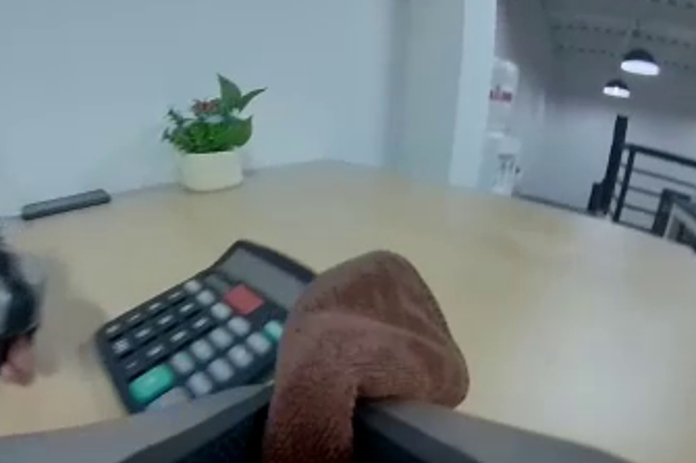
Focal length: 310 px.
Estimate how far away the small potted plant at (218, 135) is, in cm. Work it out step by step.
Actual size ≈ 16.3 cm
Opposite edges: (169, 124), (246, 142)
Size in the image = sqrt((246 - 169)^2 + (142 - 124)^2) = 79 px
Distance from the camera = focal length * actual size / size in the image = 310 * 16.3 / 79 = 64.0 cm
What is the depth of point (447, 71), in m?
1.154
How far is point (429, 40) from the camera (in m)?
1.157
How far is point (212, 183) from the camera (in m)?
0.610
